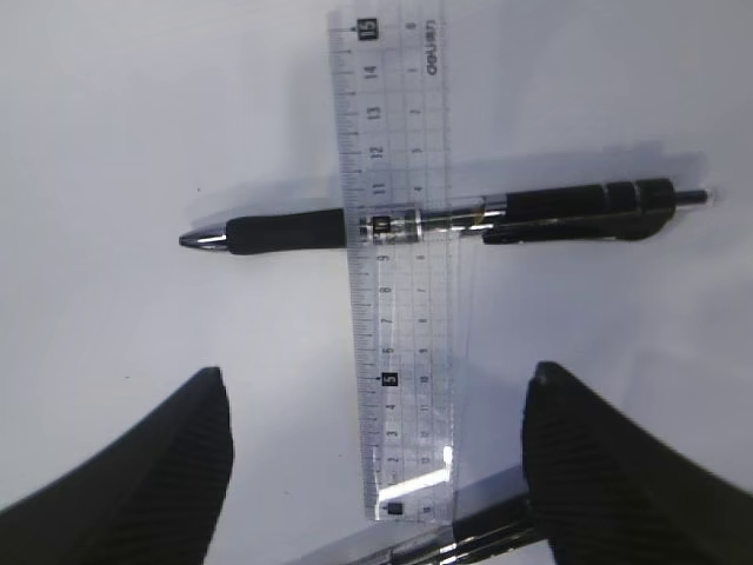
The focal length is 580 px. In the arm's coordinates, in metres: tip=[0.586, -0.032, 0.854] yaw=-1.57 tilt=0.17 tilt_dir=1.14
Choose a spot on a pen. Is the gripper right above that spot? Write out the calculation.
Pen: at (631, 211)
Spot straight below the gripper: (397, 287)
Error right in the image ≈ 0.062 m
Error up in the image ≈ 0.025 m
Image right, in the arm's axes = (cos(yaw), sin(yaw)) = (cos(-1.57), sin(-1.57)) = (0.001, -1.000)
Image up, in the arm's axes = (-sin(yaw), cos(yaw)) = (1.000, 0.001)
Move = error right * image right + error up * image up = 0.062 * (0.001, -1.000) + 0.025 * (1.000, 0.001) = (0.025, -0.062) m
New position = tip + move = (0.586, -0.032) + (0.025, -0.062) = (0.611, -0.094) m
Distance to move = sqrt(0.025^2 + (-0.062)^2) = 0.067 m
Lined up (within 0.02 m)? 0.067 >= 0.02, so no
